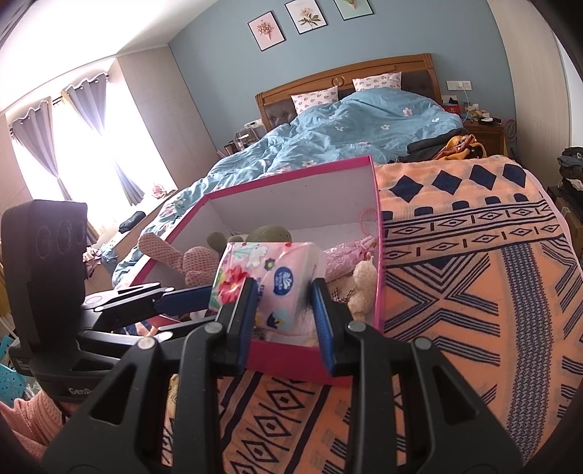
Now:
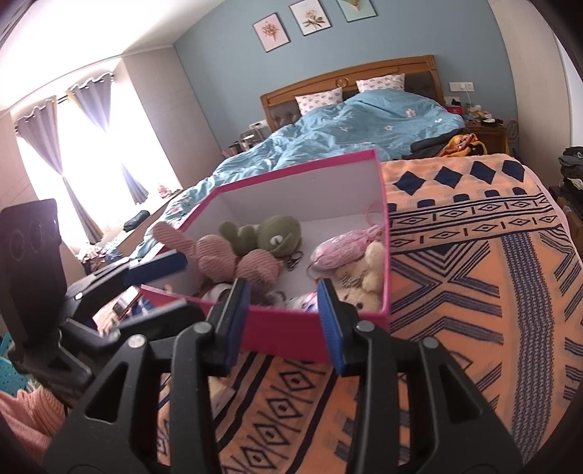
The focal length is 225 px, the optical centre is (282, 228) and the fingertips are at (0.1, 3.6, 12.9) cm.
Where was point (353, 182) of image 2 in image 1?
[347, 189]
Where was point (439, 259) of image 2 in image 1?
[437, 273]
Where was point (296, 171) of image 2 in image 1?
[289, 178]
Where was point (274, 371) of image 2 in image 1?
[263, 389]
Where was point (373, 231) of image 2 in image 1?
[367, 242]
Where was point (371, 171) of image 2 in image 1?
[365, 178]
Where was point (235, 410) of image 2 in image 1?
[225, 425]
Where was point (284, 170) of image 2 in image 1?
[277, 176]
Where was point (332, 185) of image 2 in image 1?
[325, 193]
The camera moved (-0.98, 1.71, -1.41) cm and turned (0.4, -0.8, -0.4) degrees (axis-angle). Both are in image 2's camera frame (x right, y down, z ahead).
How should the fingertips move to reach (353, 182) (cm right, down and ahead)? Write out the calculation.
Match in image 1: (347, 189)
Lens distortion: small
Corrected for the turn = (347, 189) rotated by (-0.4, 0.8, 0.4) degrees = (351, 191)
Disparity in y = 191 - 182 = 9 px, too small to triangulate
Depth ≈ 31.3 cm
Right of the camera ≈ 10.4 cm
Down from the camera ≈ -6.8 cm
From the fingertips = (right, down, depth) - fingertips = (10.4, -6.8, 31.3) - (0.1, 3.6, 12.9) = (10.3, -10.4, 18.4) cm
Is that point where the fingertips would close? no
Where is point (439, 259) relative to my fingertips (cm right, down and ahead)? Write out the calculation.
Match in image 1: (437, 273)
Lens distortion: too large to triangulate
Depth ≈ 22.0 cm
Right of the camera ≈ 19.0 cm
Down from the camera ≈ 3.7 cm
From the fingertips = (right, down, depth) - fingertips = (19.0, 3.7, 22.0) - (0.1, 3.6, 12.9) = (18.9, 0.1, 9.1) cm
Is that point where the fingertips would close? no
